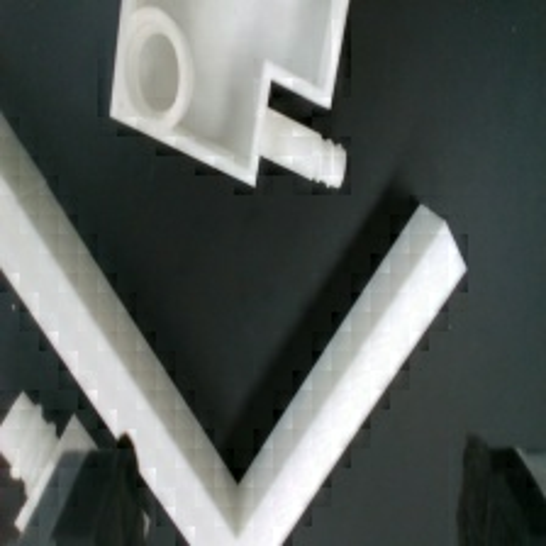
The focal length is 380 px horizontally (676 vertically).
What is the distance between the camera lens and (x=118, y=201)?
0.219m

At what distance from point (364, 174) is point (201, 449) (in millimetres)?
133

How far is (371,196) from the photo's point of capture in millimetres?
230

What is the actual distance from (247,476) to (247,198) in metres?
0.098

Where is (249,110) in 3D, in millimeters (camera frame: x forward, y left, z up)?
(214, 15, 49)

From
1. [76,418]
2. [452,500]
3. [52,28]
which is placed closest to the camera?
[52,28]

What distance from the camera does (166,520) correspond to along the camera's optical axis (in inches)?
9.80

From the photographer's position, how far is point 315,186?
22.6 centimetres

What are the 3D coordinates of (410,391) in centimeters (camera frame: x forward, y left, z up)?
(25.1, -8.7, -4.5)

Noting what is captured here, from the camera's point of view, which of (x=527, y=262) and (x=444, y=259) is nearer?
(x=444, y=259)

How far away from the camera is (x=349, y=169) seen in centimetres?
22.6

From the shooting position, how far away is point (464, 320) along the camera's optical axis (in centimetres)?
24.6

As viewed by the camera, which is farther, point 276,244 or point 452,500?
point 452,500

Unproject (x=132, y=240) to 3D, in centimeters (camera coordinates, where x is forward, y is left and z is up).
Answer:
(22.2, 8.3, 0.9)

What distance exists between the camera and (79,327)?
197mm

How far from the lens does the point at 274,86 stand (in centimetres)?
21.5

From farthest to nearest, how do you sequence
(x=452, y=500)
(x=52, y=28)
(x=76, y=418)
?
1. (x=452, y=500)
2. (x=76, y=418)
3. (x=52, y=28)

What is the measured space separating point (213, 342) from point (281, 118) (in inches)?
3.47

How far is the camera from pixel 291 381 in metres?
0.243

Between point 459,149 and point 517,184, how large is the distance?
4.0cm

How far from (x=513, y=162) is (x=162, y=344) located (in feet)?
0.725

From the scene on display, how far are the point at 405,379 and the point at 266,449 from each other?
0.305 ft
